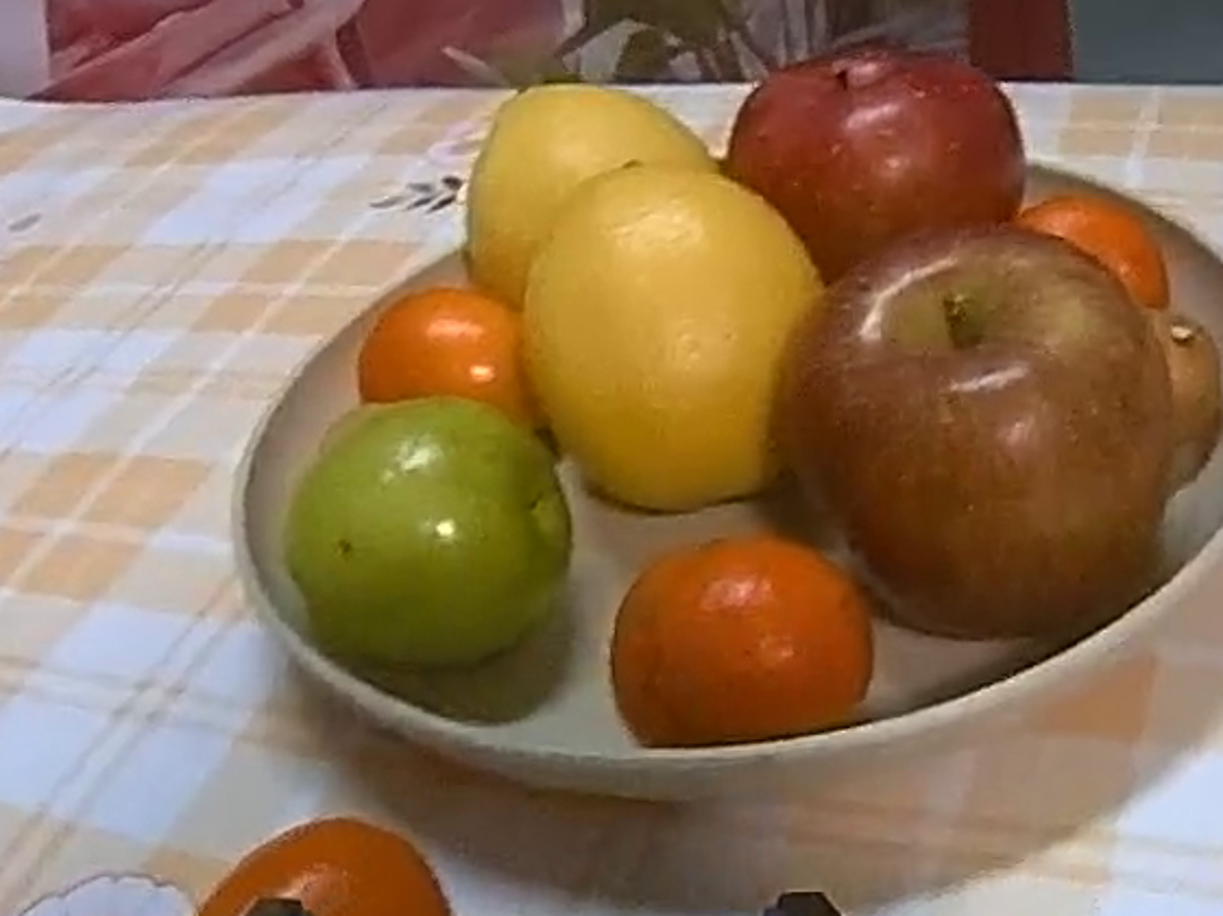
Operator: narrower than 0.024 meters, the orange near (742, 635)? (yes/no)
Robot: no
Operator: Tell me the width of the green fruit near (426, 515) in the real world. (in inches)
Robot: about 1.9 inches
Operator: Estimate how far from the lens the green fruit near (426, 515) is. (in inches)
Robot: about 10.4 inches
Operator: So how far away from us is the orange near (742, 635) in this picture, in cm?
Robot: about 22.6 centimeters
